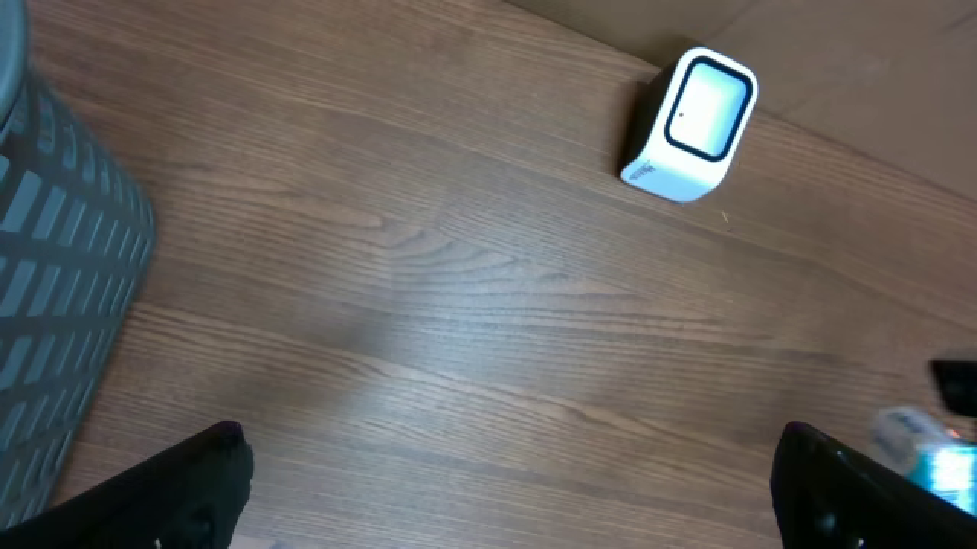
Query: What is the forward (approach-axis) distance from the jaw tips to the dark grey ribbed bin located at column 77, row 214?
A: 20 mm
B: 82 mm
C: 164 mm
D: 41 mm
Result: C
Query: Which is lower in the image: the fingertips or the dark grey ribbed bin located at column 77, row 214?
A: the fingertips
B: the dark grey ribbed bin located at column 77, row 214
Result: A
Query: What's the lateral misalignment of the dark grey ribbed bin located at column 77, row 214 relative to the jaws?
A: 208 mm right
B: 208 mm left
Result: B
